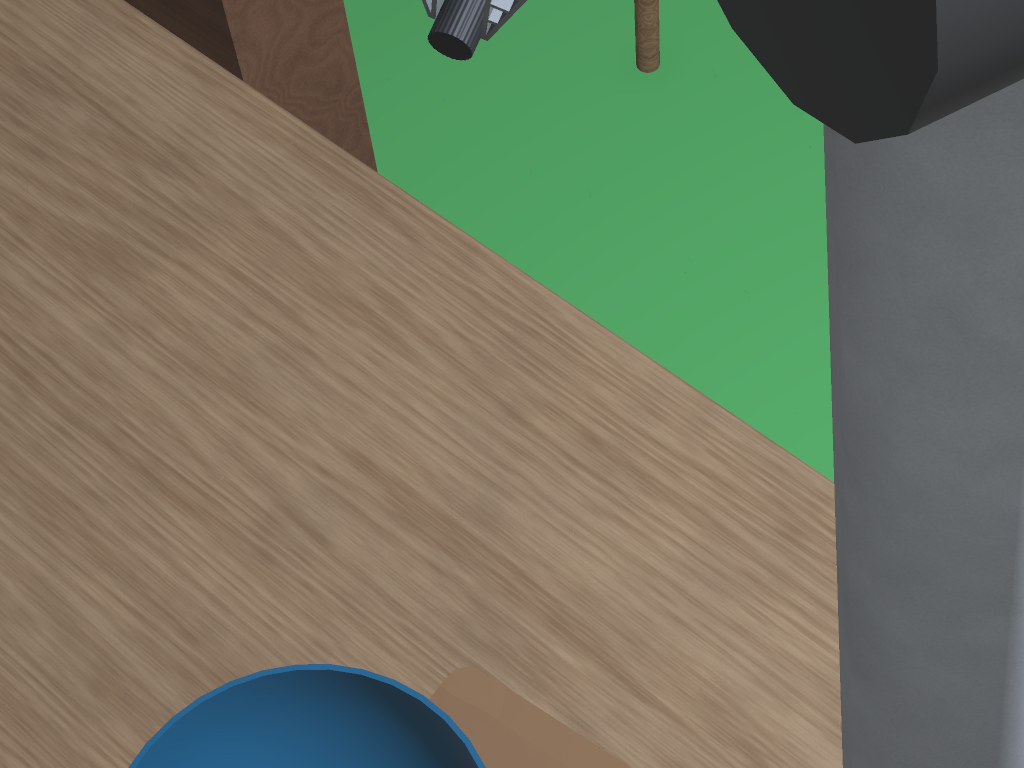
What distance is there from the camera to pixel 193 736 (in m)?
1.009

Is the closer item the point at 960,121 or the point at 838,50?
the point at 838,50

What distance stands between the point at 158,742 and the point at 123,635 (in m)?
0.126

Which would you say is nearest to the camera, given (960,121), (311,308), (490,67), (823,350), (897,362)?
(960,121)

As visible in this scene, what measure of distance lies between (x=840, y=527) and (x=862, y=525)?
0.094ft

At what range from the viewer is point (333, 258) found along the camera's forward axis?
4.036 ft

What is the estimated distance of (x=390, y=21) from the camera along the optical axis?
2519 millimetres

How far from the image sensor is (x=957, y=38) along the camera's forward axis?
1.174ft

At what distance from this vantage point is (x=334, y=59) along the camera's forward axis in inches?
66.97

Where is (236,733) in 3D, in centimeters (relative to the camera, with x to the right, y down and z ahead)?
(-13.5, 17.1, 102.3)

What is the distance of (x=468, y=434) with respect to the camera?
1158 mm

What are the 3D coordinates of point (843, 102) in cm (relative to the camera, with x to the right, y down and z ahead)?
(6.4, -5.4, 40.3)

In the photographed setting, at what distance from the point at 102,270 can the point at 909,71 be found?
922 mm

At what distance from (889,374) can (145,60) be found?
914 millimetres

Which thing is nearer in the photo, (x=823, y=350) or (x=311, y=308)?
(x=311, y=308)

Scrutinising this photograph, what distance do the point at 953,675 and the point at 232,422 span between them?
661 mm

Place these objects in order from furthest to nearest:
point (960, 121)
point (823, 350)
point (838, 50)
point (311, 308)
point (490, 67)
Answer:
point (490, 67)
point (823, 350)
point (311, 308)
point (960, 121)
point (838, 50)

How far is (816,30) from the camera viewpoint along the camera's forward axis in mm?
399

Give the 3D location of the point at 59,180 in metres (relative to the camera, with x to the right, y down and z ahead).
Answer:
(-0.277, -0.125, 1.277)

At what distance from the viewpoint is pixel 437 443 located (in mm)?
1156

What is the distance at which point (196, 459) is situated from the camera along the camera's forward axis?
116.2cm

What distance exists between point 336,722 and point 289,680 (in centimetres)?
3.6

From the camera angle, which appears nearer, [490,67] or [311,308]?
[311,308]
